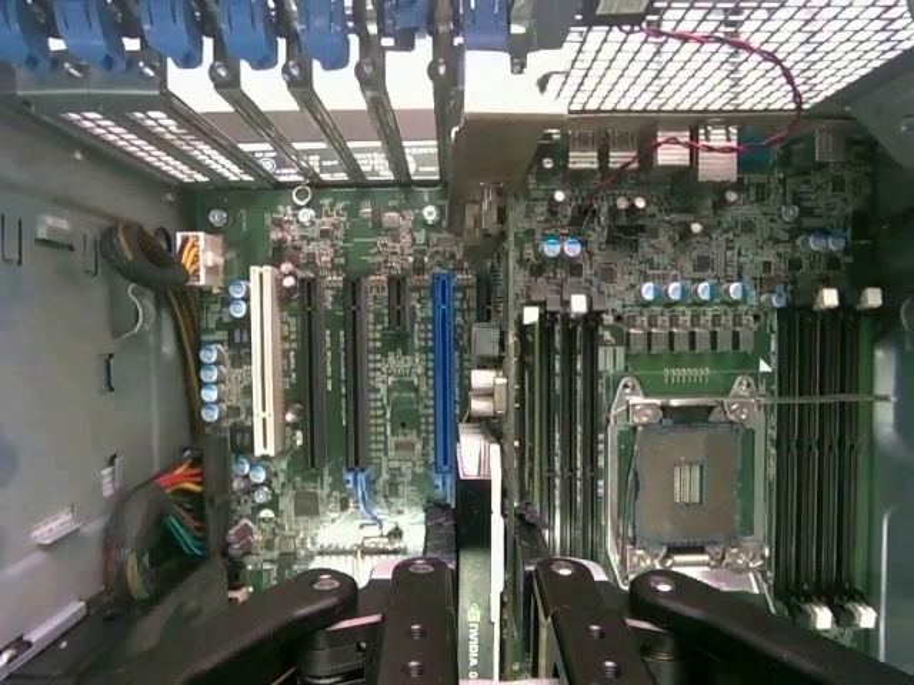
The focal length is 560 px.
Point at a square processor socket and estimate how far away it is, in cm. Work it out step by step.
Position in the image: (690, 467)
Edges: (693, 425), (693, 544)
Span in the image = 544 - 425 = 119 px
Physical span ≈ 5.7 cm
Depth = focal length × physical span / span in the image = 560 × 5.7 / 119 = 26.8 cm
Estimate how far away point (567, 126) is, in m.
0.24
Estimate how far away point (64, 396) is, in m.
0.19
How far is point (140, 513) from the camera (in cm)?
20.7
